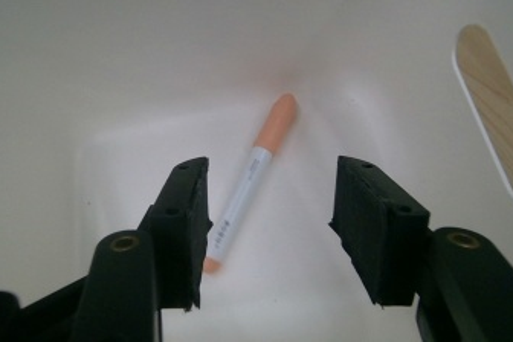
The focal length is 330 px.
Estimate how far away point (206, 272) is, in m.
0.221
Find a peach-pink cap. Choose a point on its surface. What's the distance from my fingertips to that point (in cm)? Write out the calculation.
Where the fingertips would meet: at (269, 178), depth: about 11.2 cm
Peach-pink cap: at (281, 116), depth: about 24.3 cm
Ahead = object depth - fingertip depth = 24.3 - 11.2 = 13.1 cm
Right of the fingertips: about 1.9 cm
Down from the fingertips: about -3.7 cm
Distance = sqrt(ahead^2 + right^2 + down^2) = sqrt(13.1^2 + 1.9^2 + (-3.7)^2) = 13.7 cm
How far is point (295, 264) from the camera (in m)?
0.220
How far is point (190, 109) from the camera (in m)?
0.245
